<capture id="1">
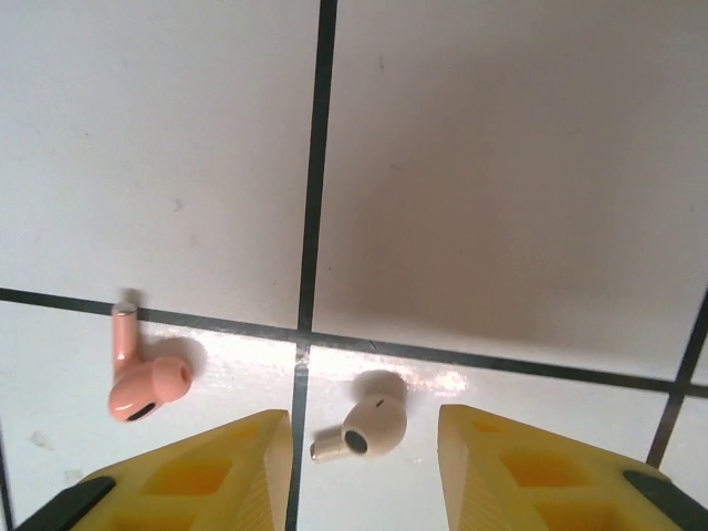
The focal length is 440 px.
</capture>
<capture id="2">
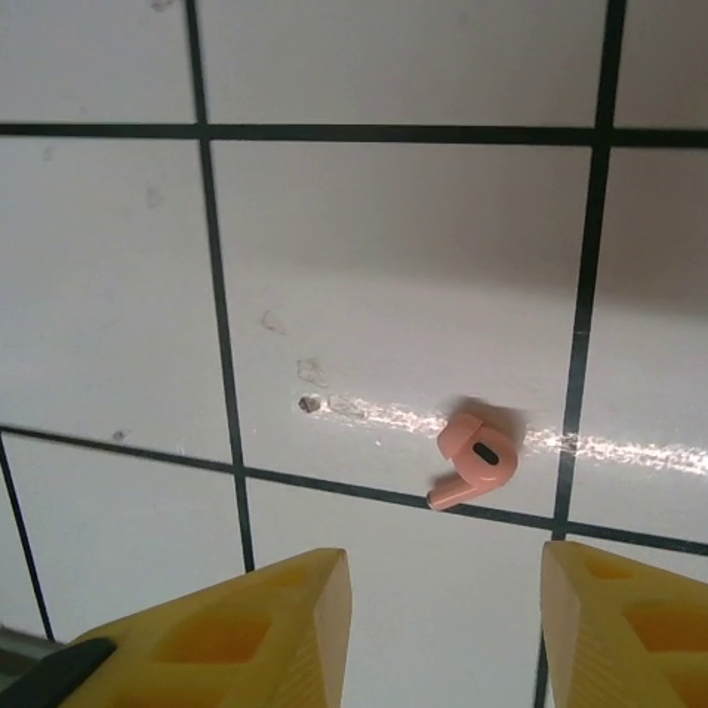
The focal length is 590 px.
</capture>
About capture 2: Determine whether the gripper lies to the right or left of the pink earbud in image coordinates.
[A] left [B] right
A
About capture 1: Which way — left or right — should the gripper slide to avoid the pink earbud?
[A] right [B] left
A
